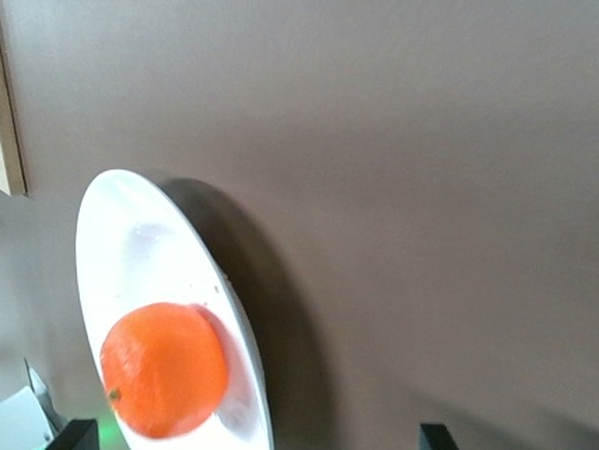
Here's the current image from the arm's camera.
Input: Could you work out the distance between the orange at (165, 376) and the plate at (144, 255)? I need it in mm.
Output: 87
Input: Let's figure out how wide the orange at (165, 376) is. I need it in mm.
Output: 62
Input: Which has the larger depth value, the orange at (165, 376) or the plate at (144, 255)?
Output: plate
